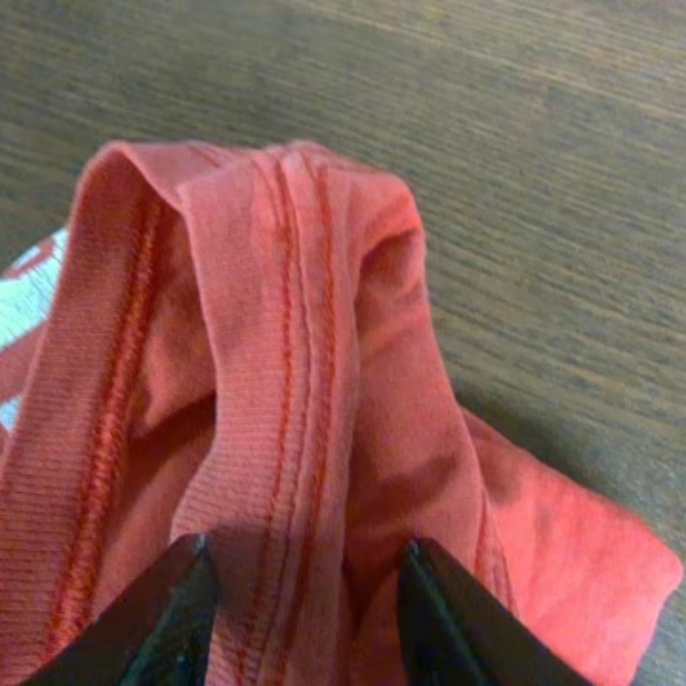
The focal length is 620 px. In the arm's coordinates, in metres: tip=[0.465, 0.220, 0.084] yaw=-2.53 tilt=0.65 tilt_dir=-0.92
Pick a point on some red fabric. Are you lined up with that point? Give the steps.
Red fabric: at (242, 416)
Spot straight below the gripper: (301, 568)
Gap right in the picture ≈ -0.010 m
Gap up in the picture ≈ 0.023 m
Picture right, in the arm's axes = (cos(yaw), sin(yaw)) = (cos(-2.53), sin(-2.53)) = (-0.819, -0.574)
Picture up, in the arm's axes = (-sin(yaw), cos(yaw)) = (0.574, -0.819)
Move = gap right × picture right + gap up × picture up = -0.010 × (-0.819, -0.574) + 0.023 × (0.574, -0.819) = (0.021, -0.013) m
Goal = tip + move = (0.465, 0.220) + (0.021, -0.013) = (0.486, 0.207) m
Length of the move = √(0.021² + (-0.013)²) = 0.025 m
Lined up (within 0.02 m)? 0.025 ≥ 0.02, so no
